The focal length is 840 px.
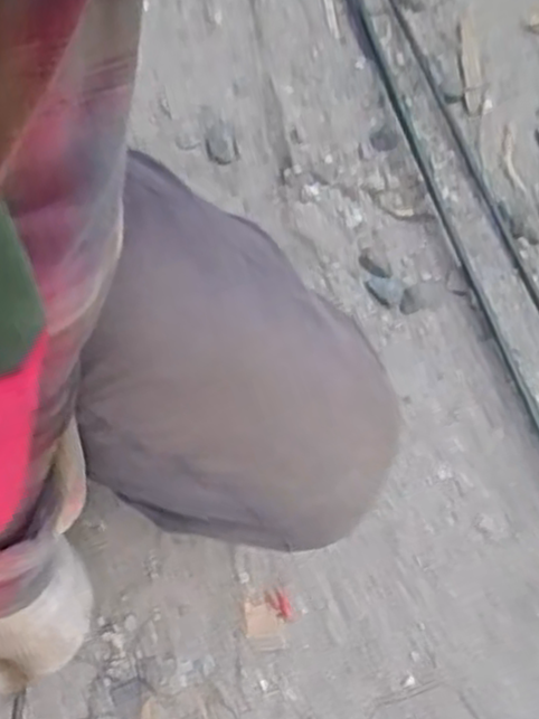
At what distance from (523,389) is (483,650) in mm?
203

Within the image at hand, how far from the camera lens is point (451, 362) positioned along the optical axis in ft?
2.214

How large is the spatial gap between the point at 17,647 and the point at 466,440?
0.362 meters

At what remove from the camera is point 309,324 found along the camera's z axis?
43.1cm

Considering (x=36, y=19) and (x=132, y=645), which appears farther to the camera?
(x=132, y=645)

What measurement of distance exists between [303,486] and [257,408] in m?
0.045

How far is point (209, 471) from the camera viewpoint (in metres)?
0.425

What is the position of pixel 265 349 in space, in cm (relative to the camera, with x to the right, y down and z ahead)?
(-0.2, -0.3, 41.2)

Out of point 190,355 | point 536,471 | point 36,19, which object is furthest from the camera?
point 536,471

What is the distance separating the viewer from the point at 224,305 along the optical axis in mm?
417

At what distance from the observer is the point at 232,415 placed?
41.0cm

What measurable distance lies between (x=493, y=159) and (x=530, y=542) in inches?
12.87

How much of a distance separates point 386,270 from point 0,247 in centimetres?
48.7

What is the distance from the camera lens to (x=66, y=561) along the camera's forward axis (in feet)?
1.684

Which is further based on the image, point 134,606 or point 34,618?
point 134,606

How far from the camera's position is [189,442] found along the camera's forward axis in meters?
0.423

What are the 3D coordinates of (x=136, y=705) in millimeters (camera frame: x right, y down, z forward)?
(-94, 245, 567)

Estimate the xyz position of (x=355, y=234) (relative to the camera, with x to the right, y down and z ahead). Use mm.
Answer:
(71, -100, 721)

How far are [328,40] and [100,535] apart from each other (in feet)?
1.573

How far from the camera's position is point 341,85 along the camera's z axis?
2.559 ft

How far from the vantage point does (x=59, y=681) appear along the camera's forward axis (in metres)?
0.579

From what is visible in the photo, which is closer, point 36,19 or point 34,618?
point 36,19

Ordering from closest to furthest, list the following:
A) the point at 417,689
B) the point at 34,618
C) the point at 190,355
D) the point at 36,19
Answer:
the point at 36,19 → the point at 190,355 → the point at 34,618 → the point at 417,689
